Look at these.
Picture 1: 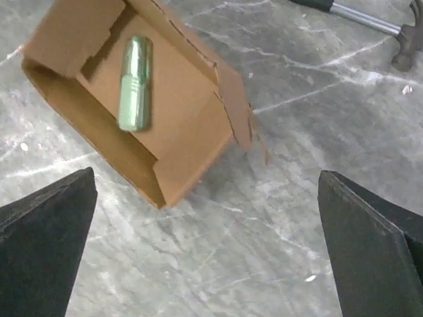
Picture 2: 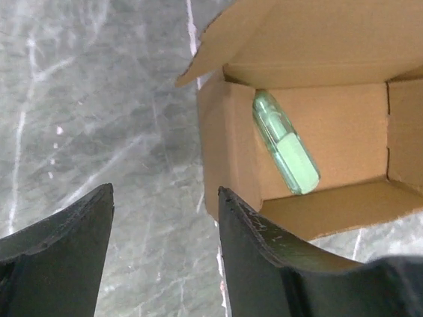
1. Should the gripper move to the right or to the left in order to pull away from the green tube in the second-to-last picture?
right
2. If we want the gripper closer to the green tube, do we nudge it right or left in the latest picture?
right
